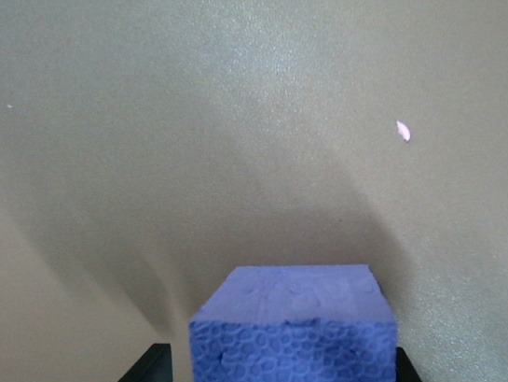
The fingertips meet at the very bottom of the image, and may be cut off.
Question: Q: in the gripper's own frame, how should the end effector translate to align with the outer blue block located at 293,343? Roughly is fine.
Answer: right 1 centimeter / up 4 centimeters

